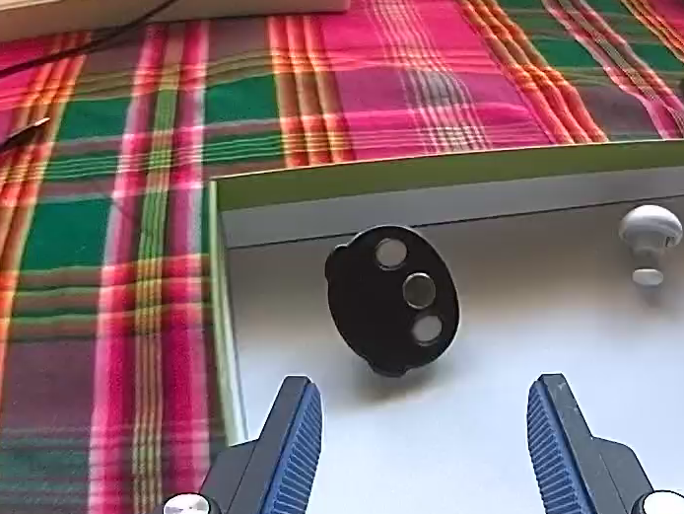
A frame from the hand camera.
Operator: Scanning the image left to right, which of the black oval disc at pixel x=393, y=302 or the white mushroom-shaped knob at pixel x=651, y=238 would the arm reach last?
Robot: The white mushroom-shaped knob.
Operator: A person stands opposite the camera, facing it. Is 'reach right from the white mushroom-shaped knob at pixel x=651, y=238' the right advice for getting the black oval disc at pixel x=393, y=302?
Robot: Yes.
